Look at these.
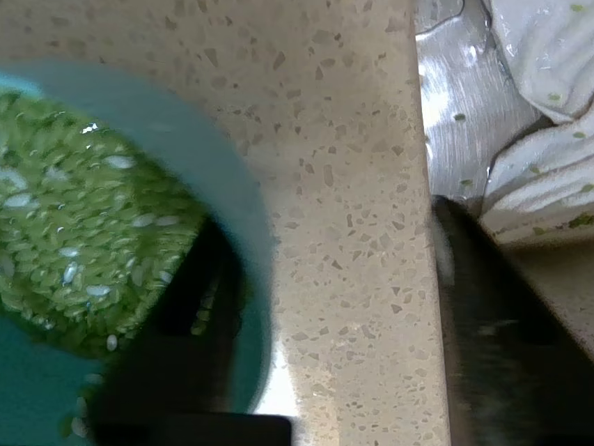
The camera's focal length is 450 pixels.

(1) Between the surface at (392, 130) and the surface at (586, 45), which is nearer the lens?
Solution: The surface at (392, 130).
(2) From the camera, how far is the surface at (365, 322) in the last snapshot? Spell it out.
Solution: Six inches.
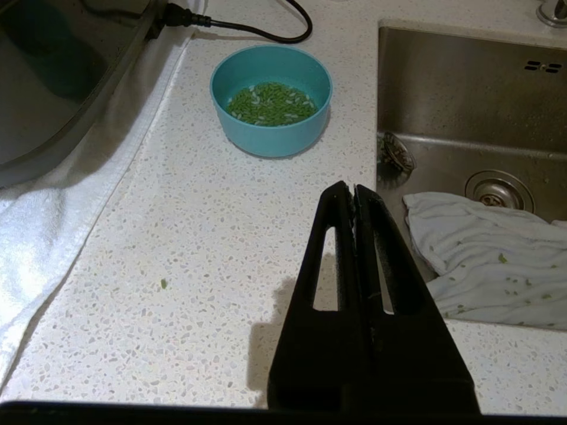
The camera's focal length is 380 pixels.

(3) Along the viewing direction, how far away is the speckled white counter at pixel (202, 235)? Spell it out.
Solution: Twelve inches.
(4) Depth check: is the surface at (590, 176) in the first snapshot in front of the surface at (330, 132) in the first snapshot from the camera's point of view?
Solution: No.
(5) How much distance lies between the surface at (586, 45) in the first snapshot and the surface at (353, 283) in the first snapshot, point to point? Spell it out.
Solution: Ten inches.
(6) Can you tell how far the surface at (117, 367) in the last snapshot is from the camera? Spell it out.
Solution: Ten inches.
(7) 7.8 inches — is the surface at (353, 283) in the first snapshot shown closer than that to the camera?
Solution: Yes.
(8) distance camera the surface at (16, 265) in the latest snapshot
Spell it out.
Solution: Twelve inches.
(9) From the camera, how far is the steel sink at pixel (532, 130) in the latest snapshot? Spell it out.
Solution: Twenty-two inches.
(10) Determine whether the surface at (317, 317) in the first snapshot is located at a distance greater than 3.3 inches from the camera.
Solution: Yes.
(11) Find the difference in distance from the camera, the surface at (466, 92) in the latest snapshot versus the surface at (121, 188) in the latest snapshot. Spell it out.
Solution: Eight inches.
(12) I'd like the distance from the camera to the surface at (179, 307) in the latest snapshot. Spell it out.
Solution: Eleven inches.
